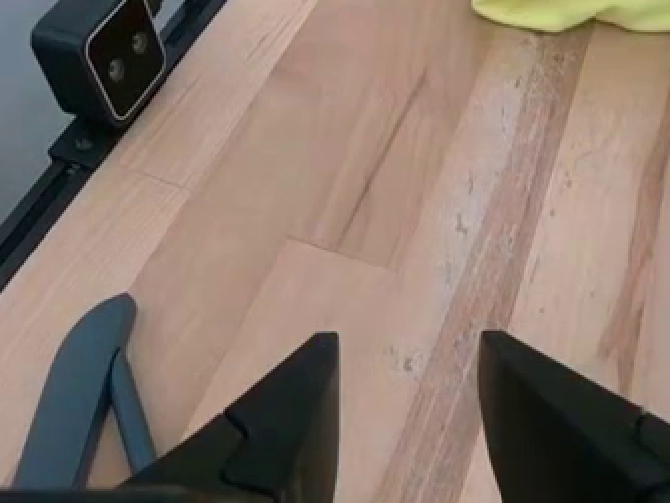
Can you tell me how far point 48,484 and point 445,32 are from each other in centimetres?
27.1

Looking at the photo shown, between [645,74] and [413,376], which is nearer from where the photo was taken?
[413,376]

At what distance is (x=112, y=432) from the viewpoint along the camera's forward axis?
22.1cm

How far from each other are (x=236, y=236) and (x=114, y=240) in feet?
0.162

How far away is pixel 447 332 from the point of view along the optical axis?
0.801 feet

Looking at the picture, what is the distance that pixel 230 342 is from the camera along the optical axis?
241 millimetres

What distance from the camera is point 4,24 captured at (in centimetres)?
153.9

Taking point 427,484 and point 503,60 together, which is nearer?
point 427,484

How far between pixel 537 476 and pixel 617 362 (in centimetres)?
17.8

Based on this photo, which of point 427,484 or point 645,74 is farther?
point 645,74

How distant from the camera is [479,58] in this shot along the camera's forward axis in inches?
12.76

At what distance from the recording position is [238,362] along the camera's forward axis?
9.33 inches

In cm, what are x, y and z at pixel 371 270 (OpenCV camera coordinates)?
(1.5, 0.8, 25.8)

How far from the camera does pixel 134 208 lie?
0.273 metres

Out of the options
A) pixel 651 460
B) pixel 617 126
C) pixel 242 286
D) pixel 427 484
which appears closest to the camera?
pixel 651 460

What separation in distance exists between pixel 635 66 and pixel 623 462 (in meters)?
0.310

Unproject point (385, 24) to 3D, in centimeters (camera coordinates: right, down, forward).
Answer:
(2.7, -11.8, 33.7)

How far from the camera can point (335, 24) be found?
0.336 m

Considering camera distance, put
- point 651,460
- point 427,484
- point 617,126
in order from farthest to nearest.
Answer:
point 617,126
point 427,484
point 651,460

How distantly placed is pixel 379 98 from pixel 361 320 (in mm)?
117

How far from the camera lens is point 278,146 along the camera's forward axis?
292 millimetres

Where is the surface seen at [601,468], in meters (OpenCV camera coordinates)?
(0.027, 0.022, 0.064)
